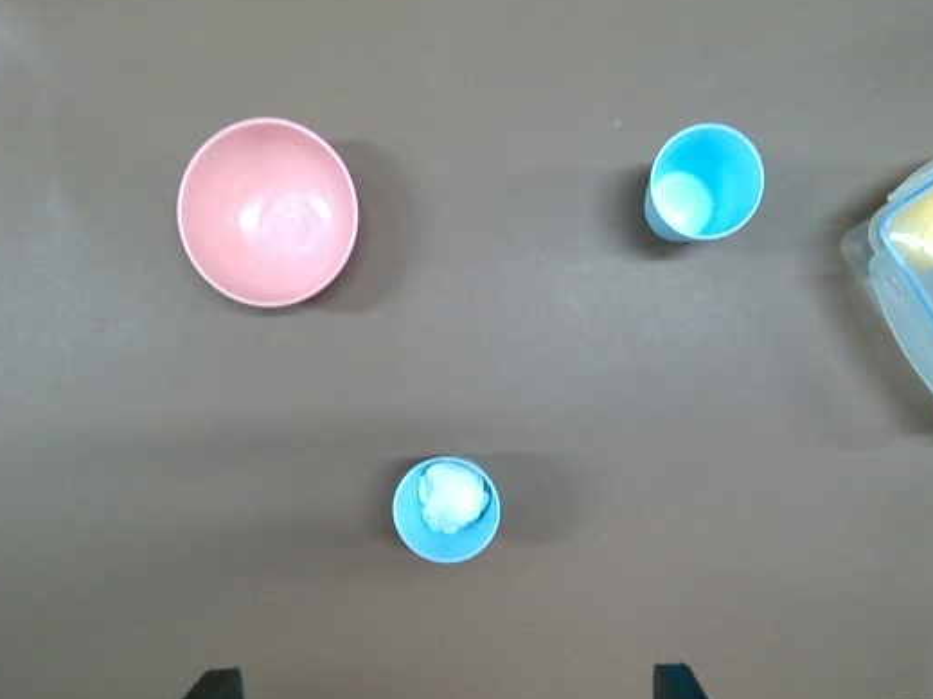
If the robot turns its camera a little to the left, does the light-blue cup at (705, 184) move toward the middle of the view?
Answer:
No
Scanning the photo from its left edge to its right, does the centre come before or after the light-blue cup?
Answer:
Before
